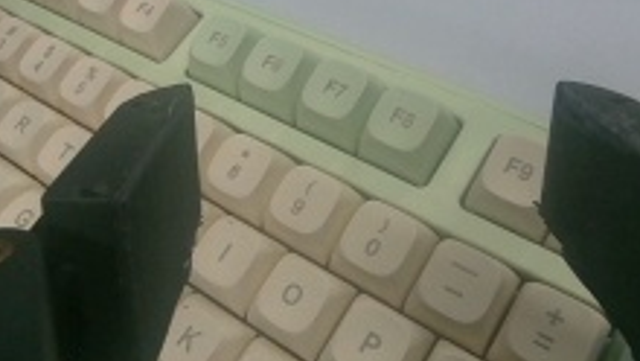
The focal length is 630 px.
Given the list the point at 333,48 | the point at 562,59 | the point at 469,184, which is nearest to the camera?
the point at 469,184

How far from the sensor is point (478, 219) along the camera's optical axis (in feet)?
0.449

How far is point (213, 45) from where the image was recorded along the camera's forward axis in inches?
6.55

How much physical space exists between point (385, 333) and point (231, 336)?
0.032 meters

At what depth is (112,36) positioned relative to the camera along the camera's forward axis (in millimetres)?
187

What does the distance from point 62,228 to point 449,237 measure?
0.287 ft

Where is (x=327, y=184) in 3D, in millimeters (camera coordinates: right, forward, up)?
(2, 140, -1)

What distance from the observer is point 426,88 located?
15.4cm

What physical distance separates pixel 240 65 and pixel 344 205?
5.1cm

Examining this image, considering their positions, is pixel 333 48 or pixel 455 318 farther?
pixel 333 48

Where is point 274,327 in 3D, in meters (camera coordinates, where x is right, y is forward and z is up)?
(-0.009, 0.132, -0.030)

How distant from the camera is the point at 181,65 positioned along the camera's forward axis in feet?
0.582

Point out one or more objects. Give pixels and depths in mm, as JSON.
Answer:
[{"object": "keyboard", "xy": [309, 97], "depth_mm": 151}]

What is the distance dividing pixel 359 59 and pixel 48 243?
0.346 feet

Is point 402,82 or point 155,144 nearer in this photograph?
point 155,144

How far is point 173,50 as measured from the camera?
18.0cm

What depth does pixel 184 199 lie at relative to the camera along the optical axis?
0.092 meters

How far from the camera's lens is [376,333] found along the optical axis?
12.6 cm
